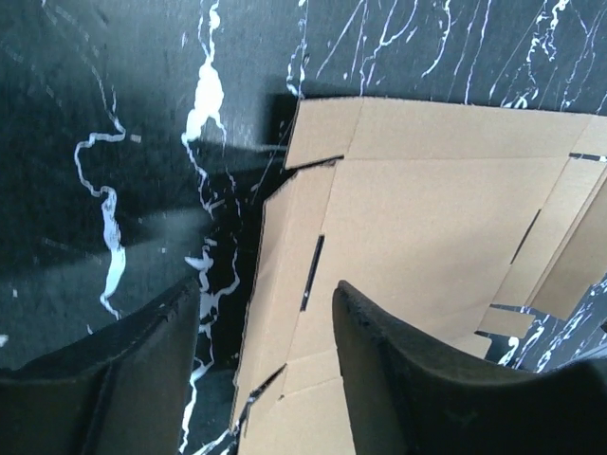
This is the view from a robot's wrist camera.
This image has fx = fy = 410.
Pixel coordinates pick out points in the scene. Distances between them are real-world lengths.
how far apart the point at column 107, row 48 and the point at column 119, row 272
Approximately 8.4 cm
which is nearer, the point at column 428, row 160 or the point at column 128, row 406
The point at column 128, row 406
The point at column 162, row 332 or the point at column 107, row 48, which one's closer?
The point at column 162, row 332
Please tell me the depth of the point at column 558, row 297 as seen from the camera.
Approximately 34.3 cm
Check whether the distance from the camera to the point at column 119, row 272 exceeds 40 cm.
No
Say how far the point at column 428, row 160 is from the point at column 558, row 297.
Approximately 20.4 cm
